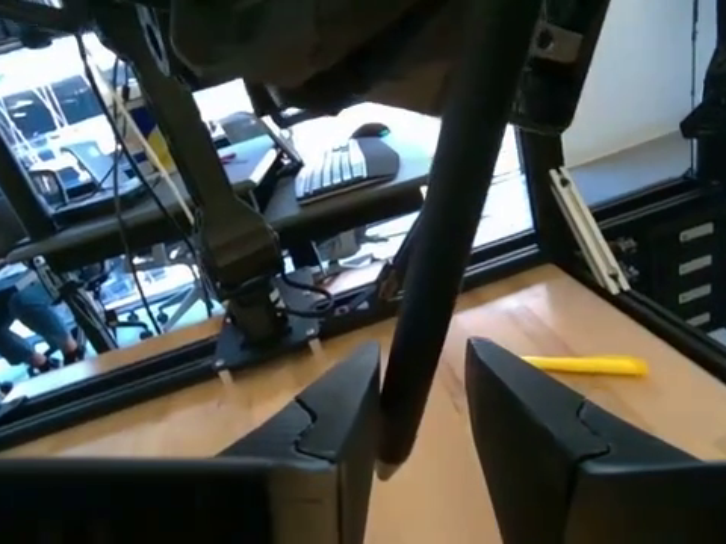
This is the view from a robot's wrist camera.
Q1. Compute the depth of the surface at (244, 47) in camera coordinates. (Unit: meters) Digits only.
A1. 0.117

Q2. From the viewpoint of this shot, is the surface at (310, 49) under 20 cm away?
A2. yes

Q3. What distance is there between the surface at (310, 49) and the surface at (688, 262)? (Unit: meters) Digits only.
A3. 0.648

